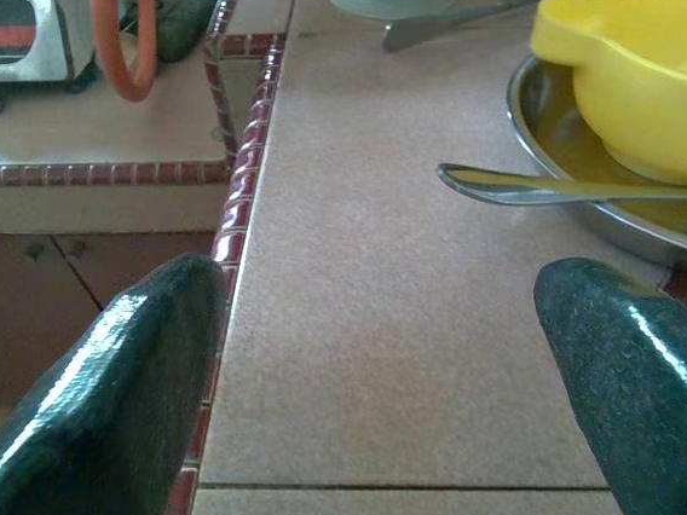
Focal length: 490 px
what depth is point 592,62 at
0.195 m
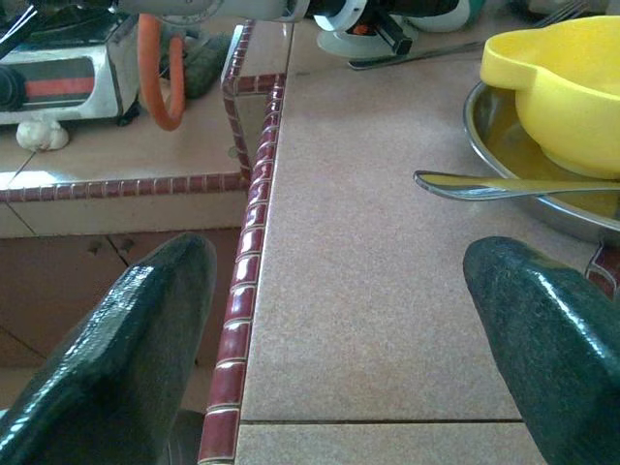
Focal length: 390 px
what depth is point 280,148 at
0.273 m
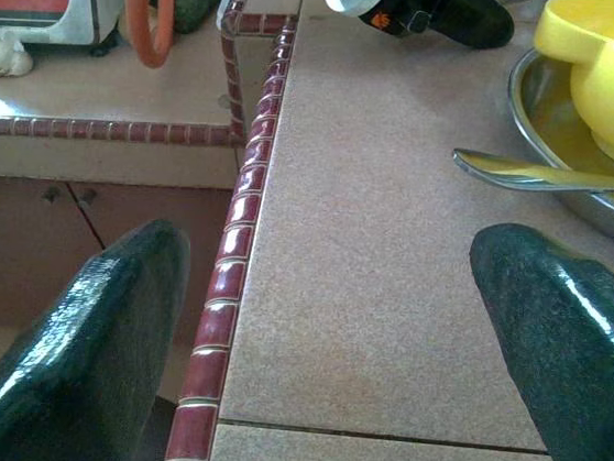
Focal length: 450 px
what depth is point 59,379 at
0.054 m
